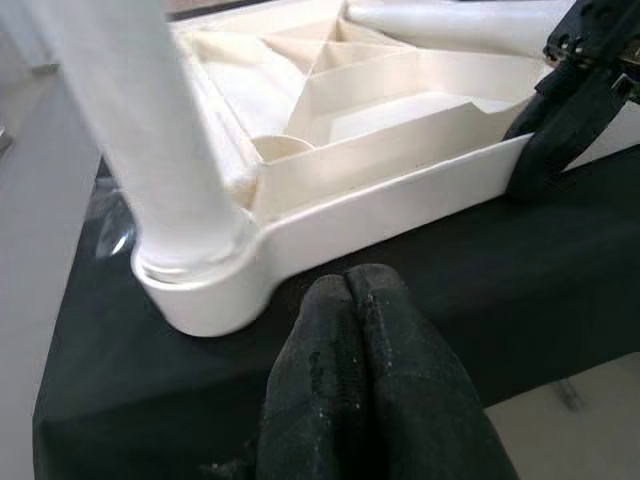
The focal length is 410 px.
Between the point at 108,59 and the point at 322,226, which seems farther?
the point at 322,226

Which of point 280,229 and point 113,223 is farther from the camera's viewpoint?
point 113,223

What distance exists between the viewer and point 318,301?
7.8 cm

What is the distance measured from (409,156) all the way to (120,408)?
0.629 feet

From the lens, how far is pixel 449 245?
204 millimetres

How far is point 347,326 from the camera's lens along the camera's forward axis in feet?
0.228

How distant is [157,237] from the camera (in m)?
0.161

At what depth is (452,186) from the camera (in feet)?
0.675

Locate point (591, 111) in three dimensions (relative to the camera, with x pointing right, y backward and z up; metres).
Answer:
(0.126, -0.187, 0.059)

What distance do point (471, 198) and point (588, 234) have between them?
0.059m

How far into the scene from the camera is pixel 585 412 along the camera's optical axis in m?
0.805

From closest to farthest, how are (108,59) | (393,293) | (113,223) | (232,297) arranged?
(393,293)
(108,59)
(232,297)
(113,223)

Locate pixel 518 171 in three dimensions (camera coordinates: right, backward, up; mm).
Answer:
(103, -210, 35)

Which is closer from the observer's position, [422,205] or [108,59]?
[108,59]

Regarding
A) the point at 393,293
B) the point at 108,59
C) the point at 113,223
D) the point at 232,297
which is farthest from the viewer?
the point at 113,223

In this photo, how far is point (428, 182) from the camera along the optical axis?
7.79 inches

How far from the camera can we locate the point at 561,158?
7.86 inches

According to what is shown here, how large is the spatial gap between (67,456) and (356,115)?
26.8 centimetres

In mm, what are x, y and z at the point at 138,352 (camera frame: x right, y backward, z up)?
(-84, -186, -52)

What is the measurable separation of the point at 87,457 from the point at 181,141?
0.139 meters

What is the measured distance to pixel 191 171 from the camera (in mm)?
146

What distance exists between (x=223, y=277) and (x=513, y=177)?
156mm

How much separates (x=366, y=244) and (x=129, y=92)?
125 millimetres
